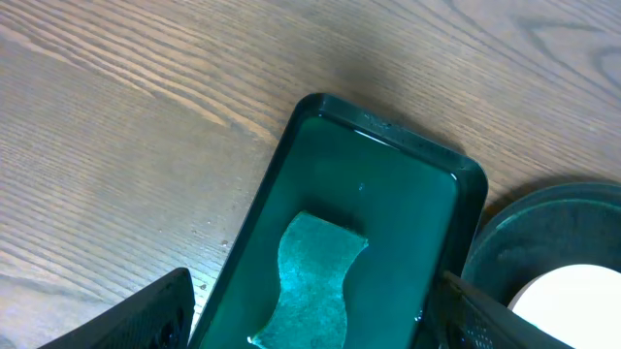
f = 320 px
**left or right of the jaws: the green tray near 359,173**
Pretty sure it's right.

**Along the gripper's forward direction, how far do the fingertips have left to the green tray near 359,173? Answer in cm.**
Roughly 20.6 centimeters ahead of the tips.

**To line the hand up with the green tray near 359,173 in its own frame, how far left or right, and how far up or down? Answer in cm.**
It's 4.5 centimeters right and 6.1 centimeters down.

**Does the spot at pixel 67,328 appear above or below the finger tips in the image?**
In the image, the spot at pixel 67,328 is below the finger tips.

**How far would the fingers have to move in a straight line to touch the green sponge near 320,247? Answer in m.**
About 0.175 meters straight-line.

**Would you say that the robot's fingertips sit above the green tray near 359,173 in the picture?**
No.

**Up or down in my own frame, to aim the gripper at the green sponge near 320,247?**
Go down.

